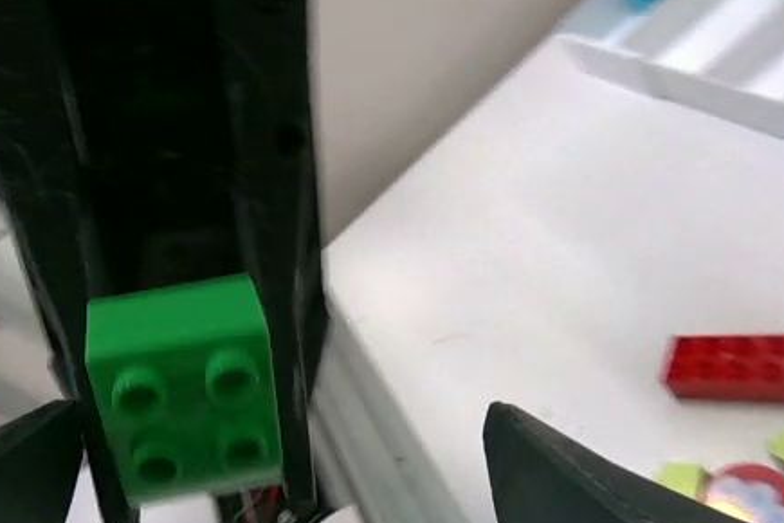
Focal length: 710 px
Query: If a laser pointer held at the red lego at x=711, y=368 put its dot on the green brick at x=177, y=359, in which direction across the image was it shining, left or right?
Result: Left
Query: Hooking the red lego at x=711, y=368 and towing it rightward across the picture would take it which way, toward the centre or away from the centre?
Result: Away from the centre
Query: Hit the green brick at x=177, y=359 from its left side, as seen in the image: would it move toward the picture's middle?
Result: Yes
